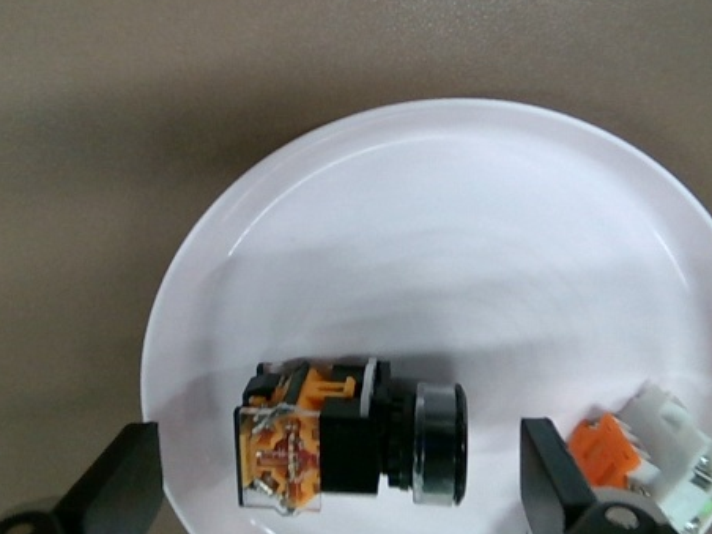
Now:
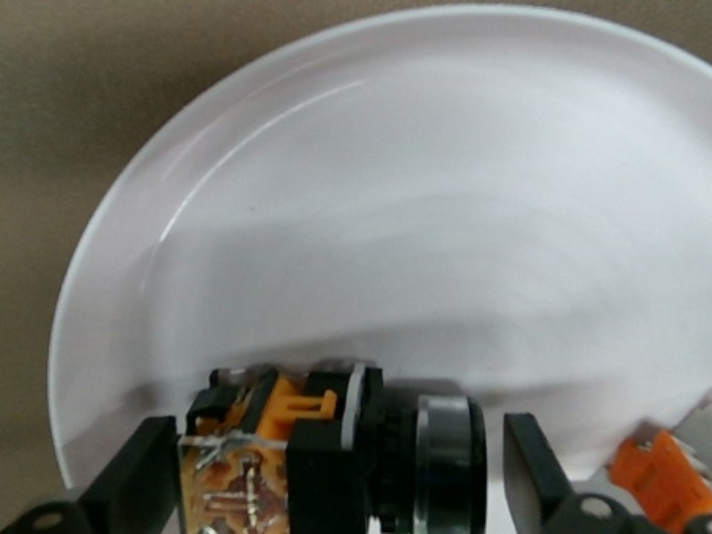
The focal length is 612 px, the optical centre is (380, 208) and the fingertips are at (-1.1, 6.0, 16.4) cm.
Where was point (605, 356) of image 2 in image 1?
[562, 354]
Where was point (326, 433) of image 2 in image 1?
[348, 407]
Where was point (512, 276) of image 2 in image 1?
[489, 291]
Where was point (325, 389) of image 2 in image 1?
[346, 376]
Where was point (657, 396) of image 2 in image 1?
[603, 386]
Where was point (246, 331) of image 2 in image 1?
[286, 331]
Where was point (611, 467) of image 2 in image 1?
[569, 442]
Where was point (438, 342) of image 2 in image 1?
[432, 341]
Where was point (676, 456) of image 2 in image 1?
[616, 431]
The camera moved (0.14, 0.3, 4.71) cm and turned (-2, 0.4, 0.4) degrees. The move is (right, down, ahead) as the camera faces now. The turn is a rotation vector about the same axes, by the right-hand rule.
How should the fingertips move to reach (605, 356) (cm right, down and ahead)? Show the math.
In image 1: (562, 354)
Lens distortion: small
Corrected for the turn = (562, 354) rotated by (2, -0.4, -0.4) degrees = (557, 330)
Disparity in x = 557 - 605 = -48 px
Pixels from centre = 557 - 380 = 177 px
Depth = (focal length * move right - pixels from centre * move ahead) / disparity = (612 * 0.14 - 177 * 4.71) / (-48) = (85.68 - 833.67) / (-48) = -747.99 / (-48) = 15.6 cm
Right of the camera = (x - centre x) * depth / focal length = (605 - 380) * 15.6 / 612 = 5.7 cm
Down from the camera = (y - centre y) * depth / focal length = (356 - 208) * 15.6 / 612 = 3.8 cm
From the fingertips = (right, down, depth) - fingertips = (5.7, 3.8, 15.6) - (-1.1, 6.0, 16.4) = (6.8, -2.2, -0.8) cm
Between the fingers? no
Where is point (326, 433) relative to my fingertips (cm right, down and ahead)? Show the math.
In image 1: (348, 407)
Lens distortion: small
Corrected for the turn = (348, 407) rotated by (2, -0.4, -0.4) degrees = (345, 384)
Disparity in y = 384 - 433 = -49 px
Pixels from centre = 384 - 208 = 176 px
Depth = (focal length * move down - pixels from centre * move ahead) / disparity = (612 * 0.3 - 176 * 4.71) / (-49) = (183.6 - 828.96) / (-49) = -645.36 / (-49) = 13.2 cm
Right of the camera = (x - centre x) * depth / focal length = (326 - 380) * 13.2 / 612 = -1.2 cm
Down from the camera = (y - centre y) * depth / focal length = (433 - 208) * 13.2 / 612 = 4.9 cm
From the fingertips = (right, down, depth) - fingertips = (-1.2, 4.9, 13.2) - (-1.1, 6.0, 16.4) = (-0.1, -1.1, -3.2) cm
Between the fingers? maybe
